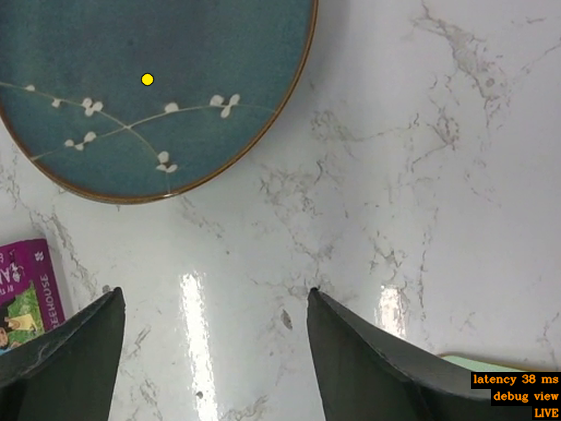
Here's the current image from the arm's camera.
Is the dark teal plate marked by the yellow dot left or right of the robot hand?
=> Left.
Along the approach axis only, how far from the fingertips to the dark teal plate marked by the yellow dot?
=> 17.5 cm.
